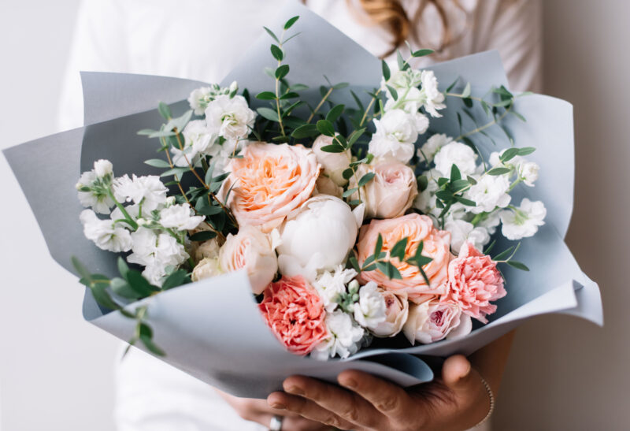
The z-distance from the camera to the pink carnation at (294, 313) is 53.9 cm.
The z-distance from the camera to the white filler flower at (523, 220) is 61.8 cm.
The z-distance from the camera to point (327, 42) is 65.3 cm.
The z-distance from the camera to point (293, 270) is 56.1 cm.
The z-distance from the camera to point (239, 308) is 47.0 cm.
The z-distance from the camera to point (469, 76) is 67.8 cm.
